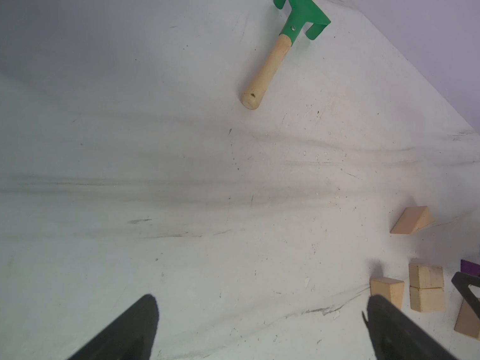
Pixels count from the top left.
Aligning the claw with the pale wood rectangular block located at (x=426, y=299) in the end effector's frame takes 228 millimeters to the right and 179 millimeters down.
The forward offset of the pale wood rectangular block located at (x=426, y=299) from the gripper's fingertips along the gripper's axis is 137 millimeters.
